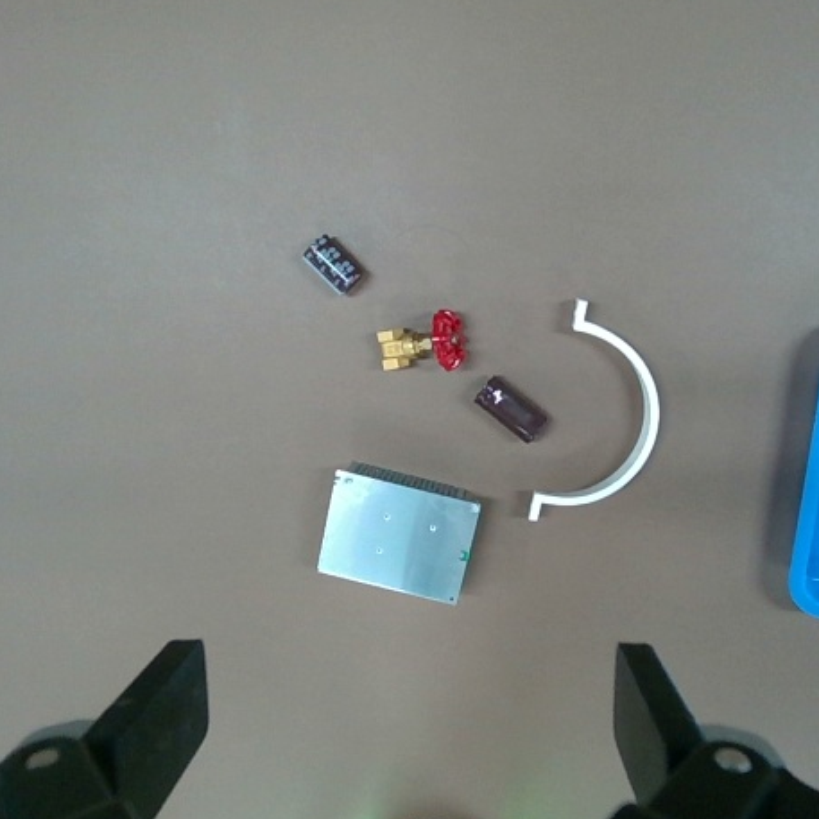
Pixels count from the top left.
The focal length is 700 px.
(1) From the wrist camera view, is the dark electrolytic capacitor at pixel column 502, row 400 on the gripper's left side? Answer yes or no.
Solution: No
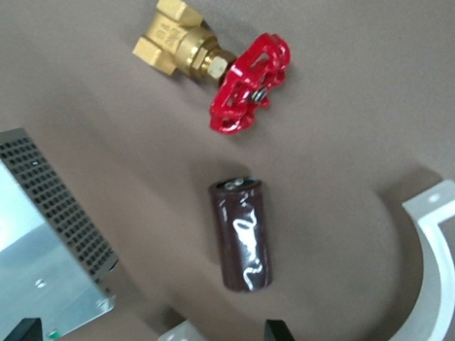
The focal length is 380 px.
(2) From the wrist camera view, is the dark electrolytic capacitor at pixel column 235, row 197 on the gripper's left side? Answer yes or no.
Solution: No
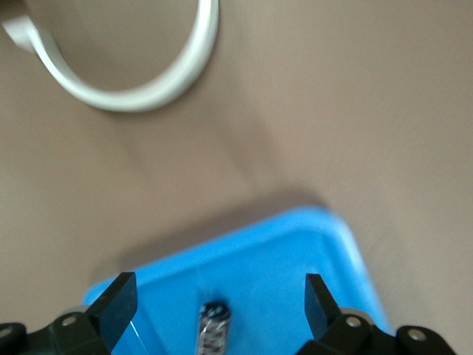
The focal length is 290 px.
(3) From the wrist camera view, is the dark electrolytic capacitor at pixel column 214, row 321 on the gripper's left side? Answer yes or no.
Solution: Yes
